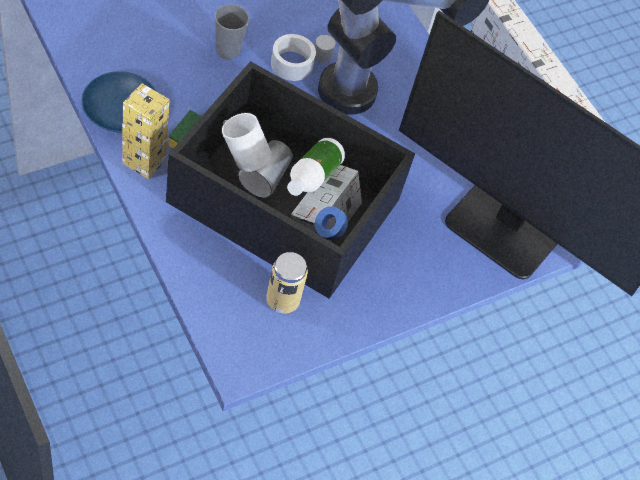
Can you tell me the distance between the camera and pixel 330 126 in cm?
250.9

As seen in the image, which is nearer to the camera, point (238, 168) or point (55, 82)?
point (238, 168)

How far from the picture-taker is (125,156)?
2.510 m

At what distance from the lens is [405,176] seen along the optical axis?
2.492 meters

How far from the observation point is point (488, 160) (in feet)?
8.090

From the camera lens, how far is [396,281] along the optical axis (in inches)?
97.57

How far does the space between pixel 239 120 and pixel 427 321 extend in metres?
0.562

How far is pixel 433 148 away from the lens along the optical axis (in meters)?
2.557

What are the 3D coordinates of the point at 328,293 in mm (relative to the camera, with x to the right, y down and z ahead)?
(17, 108, 2419)

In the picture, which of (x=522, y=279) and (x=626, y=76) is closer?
(x=522, y=279)

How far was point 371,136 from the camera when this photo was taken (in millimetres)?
2461

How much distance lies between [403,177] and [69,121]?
4.510 ft

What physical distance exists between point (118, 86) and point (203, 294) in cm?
54.4

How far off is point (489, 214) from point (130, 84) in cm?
83.3

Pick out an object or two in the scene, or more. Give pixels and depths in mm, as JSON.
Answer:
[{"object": "mug", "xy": [246, 142], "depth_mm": 2411}, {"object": "cup", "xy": [268, 173], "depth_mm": 2478}]

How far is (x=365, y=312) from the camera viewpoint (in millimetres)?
2428

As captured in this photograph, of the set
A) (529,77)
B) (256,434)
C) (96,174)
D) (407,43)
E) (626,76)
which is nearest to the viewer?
(529,77)

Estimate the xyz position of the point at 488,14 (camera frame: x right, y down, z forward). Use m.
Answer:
(0.512, -0.686, 3.650)
